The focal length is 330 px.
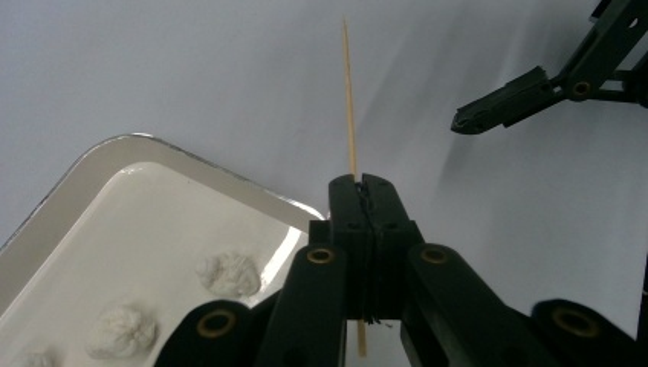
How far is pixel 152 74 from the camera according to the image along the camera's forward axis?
0.214 meters

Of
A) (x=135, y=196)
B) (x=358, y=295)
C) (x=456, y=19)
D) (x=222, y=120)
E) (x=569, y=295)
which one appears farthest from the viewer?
(x=456, y=19)

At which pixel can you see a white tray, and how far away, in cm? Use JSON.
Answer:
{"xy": [93, 170], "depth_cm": 17.4}

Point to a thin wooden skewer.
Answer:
(349,100)

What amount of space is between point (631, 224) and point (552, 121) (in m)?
0.067

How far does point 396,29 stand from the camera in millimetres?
225

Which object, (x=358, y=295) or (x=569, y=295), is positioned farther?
(x=569, y=295)

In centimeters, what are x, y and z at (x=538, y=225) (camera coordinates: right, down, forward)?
(11.1, 2.2, 17.1)

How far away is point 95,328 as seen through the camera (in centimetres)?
14.3

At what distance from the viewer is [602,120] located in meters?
0.194

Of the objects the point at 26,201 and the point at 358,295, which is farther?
the point at 26,201

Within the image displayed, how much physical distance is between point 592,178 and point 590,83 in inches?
3.31

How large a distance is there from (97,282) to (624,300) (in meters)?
0.255

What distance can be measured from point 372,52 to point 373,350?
176 millimetres

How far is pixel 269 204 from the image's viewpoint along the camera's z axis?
16.6 cm

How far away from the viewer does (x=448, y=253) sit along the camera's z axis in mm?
73

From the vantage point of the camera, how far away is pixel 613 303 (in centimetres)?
15.6

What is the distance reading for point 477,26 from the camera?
22.4 centimetres

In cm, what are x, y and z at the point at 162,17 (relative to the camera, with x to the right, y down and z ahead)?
(-11.5, -11.8, 23.4)
